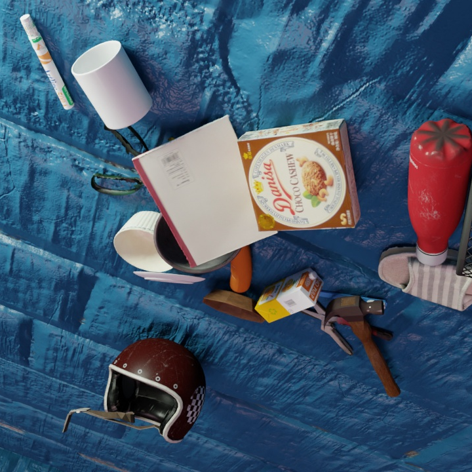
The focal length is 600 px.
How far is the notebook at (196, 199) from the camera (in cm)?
89.9
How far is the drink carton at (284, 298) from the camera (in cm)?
107.2
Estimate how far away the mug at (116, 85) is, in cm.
82.1
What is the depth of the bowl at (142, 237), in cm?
105.9
